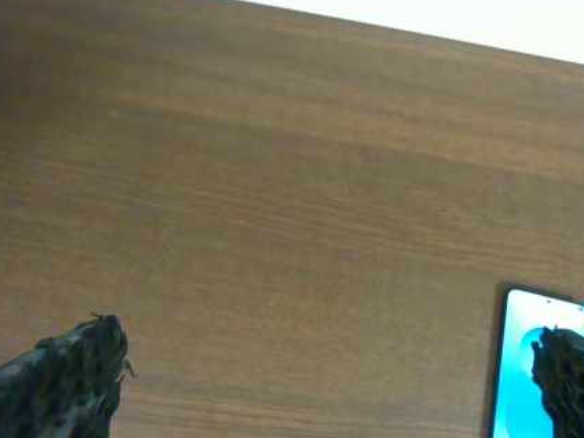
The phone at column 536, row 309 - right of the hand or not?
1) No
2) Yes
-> 2) Yes
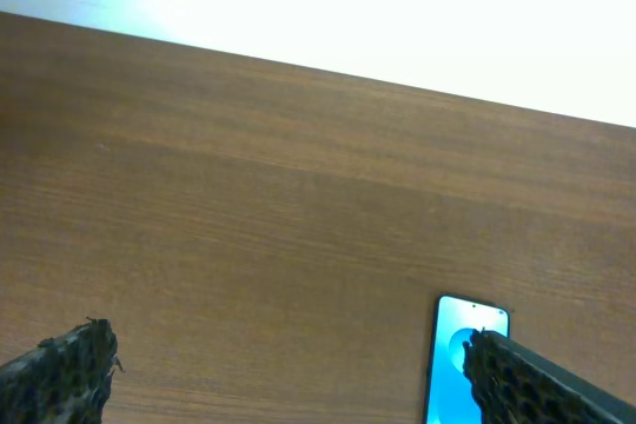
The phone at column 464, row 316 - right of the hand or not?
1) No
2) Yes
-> 2) Yes
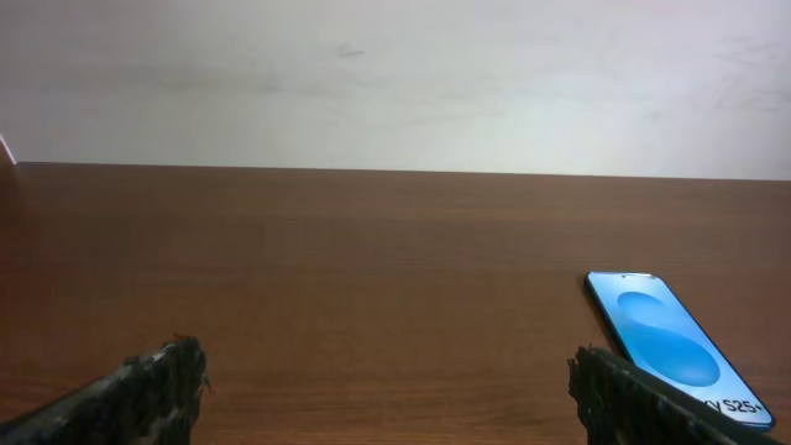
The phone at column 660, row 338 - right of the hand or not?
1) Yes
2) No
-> 1) Yes
